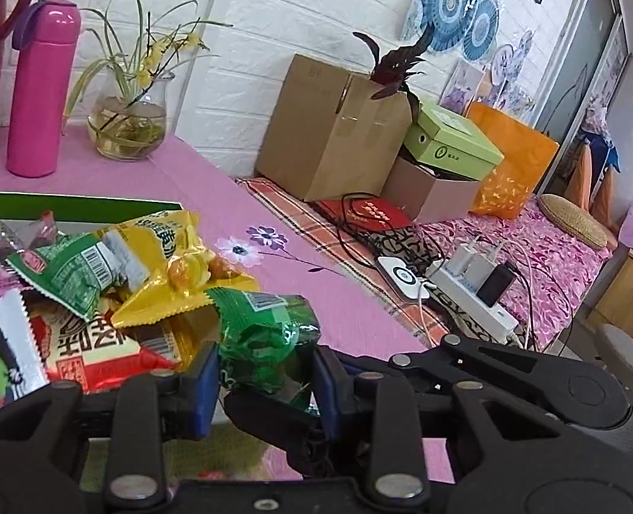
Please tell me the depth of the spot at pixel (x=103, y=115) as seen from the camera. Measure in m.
0.507
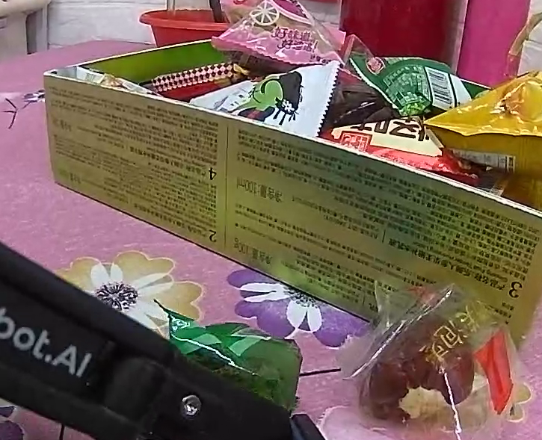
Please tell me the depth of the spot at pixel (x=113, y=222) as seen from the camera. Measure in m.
0.282
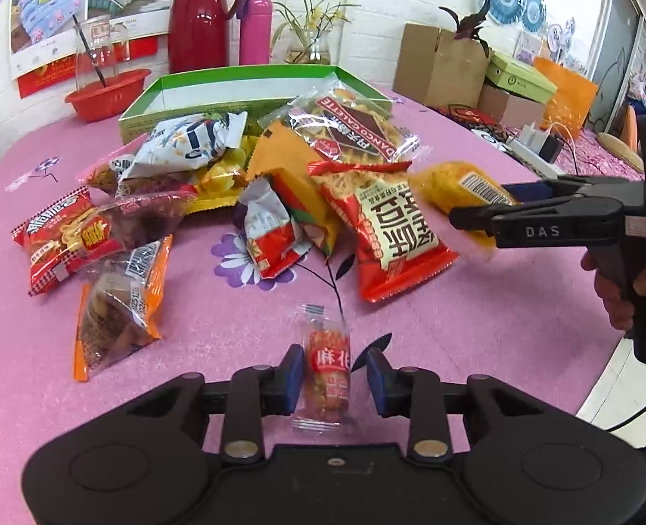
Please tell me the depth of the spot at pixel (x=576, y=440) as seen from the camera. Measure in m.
0.046
